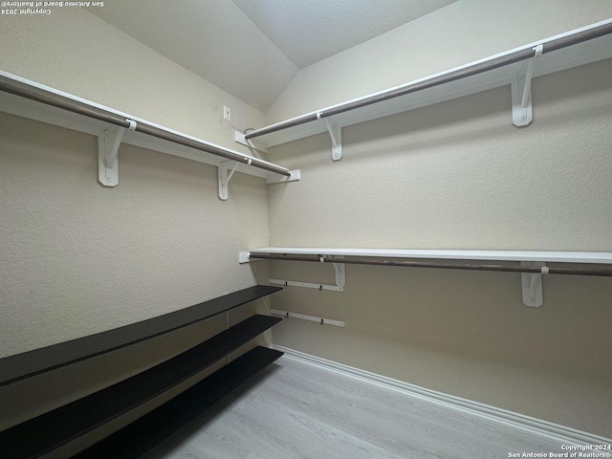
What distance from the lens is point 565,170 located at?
1.05 metres

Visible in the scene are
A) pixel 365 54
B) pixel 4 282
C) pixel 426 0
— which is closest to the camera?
pixel 4 282

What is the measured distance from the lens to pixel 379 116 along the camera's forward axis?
1.47 meters

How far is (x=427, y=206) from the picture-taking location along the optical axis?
1335mm

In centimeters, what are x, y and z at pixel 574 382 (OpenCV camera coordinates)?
(125, 71, 105)

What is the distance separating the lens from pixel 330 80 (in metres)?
1.66

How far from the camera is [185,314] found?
48.9 inches

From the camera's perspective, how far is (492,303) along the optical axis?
1.19 metres

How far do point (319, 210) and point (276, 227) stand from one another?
0.44 metres

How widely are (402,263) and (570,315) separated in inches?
31.0

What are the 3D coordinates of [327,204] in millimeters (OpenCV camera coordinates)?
(161, -190, 1677)

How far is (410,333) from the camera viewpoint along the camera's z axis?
140cm

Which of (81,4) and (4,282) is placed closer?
(4,282)

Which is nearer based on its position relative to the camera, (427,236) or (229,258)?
(427,236)

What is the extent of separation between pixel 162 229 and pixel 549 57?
6.75 ft

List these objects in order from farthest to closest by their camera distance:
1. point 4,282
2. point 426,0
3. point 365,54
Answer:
point 365,54
point 426,0
point 4,282

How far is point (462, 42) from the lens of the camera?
1250mm

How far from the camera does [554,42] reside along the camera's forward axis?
0.87m

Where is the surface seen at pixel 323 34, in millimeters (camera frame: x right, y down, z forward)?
(117, -1284, 1479)

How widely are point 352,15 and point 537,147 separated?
1258 mm

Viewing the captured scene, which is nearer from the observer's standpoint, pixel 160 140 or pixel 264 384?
pixel 160 140

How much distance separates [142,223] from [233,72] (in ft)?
3.88

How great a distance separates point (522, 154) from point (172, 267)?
1.96 m
